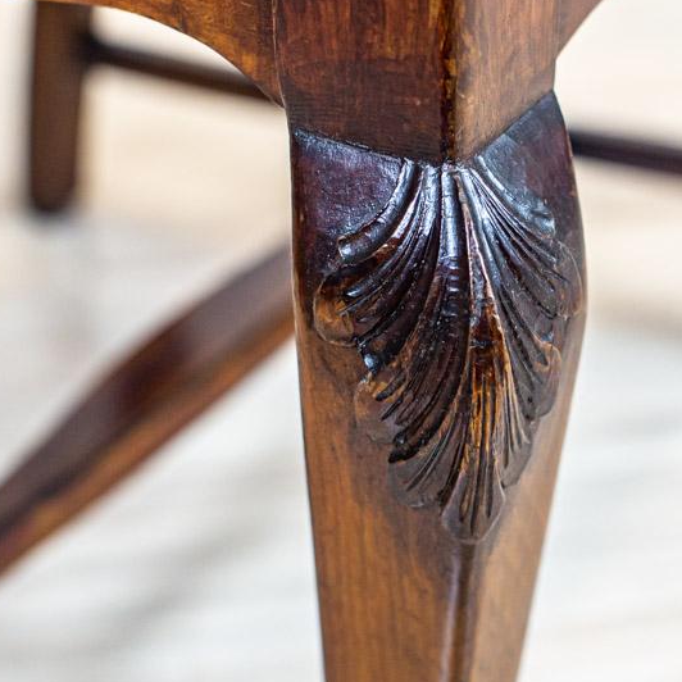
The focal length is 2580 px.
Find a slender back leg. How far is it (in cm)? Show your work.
Position in the image: (55, 104)
Edge pixels: (48, 214), (62, 4)
Size in the image = √((62 - 48)² + (214 - 4)²) = 210 px
Real size ≈ 11.9 cm
Depth = focal length × real size / size in the image = 2580 × 11.9 / 210 = 146.2 cm
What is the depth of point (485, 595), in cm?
87.8
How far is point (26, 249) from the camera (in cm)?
146.9
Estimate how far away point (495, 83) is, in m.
0.839
